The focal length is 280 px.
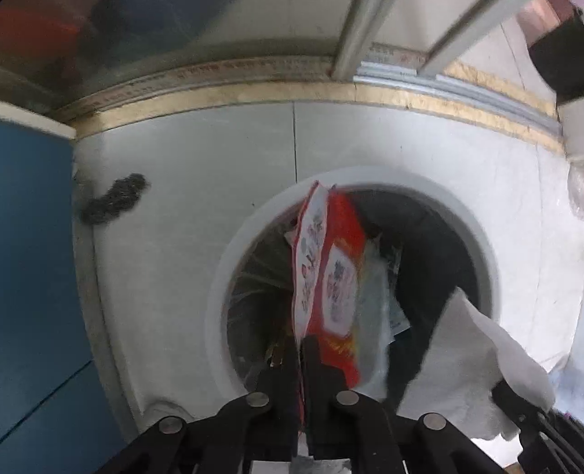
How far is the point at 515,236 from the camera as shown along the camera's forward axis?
19.25 inches

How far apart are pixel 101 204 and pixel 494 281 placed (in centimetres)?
58.9

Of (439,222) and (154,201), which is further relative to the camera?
(154,201)

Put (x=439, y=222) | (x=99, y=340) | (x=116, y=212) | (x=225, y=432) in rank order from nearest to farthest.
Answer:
1. (x=225, y=432)
2. (x=439, y=222)
3. (x=99, y=340)
4. (x=116, y=212)

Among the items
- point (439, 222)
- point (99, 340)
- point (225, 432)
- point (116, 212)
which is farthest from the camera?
point (116, 212)

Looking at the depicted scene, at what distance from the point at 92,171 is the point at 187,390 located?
49.3 centimetres

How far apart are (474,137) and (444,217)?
413 millimetres

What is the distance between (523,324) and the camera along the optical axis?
1.649 ft

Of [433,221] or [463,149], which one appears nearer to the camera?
[433,221]

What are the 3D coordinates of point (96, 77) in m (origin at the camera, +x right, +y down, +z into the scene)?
(-0.354, -0.307, 0.357)

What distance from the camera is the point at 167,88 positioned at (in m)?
0.445

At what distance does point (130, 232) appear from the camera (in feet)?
1.516

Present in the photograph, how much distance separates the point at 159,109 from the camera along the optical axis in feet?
1.499

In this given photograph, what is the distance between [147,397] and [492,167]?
90.2 centimetres

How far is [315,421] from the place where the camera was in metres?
0.068

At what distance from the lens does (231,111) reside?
464 millimetres

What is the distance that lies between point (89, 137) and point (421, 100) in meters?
0.682

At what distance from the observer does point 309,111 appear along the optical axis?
468 millimetres

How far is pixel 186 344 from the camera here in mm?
474

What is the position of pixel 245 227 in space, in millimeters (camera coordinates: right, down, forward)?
(-34, -8, 206)

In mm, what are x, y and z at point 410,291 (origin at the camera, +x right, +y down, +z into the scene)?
(140, 62, 306)

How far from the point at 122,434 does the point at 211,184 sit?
51.1cm
